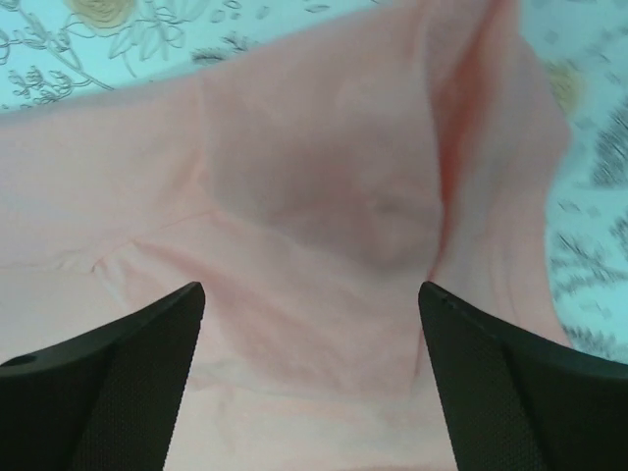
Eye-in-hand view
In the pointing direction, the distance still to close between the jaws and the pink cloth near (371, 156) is 2.7 in.
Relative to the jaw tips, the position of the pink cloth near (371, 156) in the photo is higher.
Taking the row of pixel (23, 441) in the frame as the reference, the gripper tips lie above it.
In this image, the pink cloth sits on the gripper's right.
